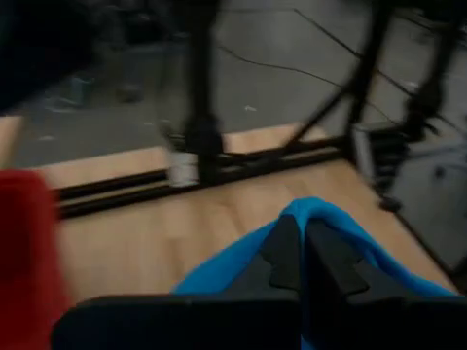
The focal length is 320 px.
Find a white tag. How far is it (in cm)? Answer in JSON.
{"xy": [182, 175], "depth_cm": 71.1}
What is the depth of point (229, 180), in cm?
74.2
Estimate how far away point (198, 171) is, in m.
0.713
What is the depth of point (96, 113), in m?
2.473
